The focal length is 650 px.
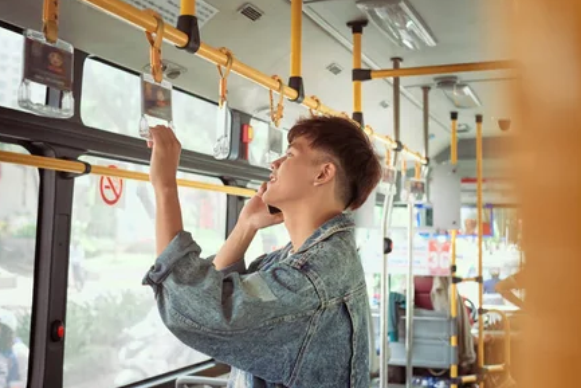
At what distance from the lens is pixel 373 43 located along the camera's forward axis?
4.04 meters

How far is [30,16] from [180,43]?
3.60 feet

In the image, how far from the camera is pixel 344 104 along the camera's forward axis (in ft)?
16.0

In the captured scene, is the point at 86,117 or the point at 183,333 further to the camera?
the point at 86,117

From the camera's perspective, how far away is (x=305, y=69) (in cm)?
412

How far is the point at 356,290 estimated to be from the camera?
4.63 feet

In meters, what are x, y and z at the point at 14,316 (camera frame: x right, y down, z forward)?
(-1.16, 0.51, 2.73)

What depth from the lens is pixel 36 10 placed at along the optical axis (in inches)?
97.7

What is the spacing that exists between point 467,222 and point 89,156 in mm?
5733

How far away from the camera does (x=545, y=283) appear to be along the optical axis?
12.7 inches

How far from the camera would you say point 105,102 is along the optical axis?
312 cm

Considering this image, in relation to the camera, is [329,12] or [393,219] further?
[393,219]

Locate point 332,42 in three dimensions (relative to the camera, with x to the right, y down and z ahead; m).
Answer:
(0.25, -0.93, 3.92)

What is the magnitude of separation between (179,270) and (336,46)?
3052 mm

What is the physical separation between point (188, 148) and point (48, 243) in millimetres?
1171

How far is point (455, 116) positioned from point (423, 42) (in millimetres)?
2056

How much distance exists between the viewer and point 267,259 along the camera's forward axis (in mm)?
1737

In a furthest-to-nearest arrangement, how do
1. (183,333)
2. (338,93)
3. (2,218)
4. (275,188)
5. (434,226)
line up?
1. (434,226)
2. (338,93)
3. (2,218)
4. (275,188)
5. (183,333)

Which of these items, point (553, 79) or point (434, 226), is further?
point (434, 226)

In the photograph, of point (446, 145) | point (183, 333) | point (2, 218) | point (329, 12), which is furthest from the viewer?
point (446, 145)

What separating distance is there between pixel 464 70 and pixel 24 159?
1.92m

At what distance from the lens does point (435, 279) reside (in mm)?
6131

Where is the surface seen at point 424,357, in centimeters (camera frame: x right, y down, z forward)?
(119, 145, 579)
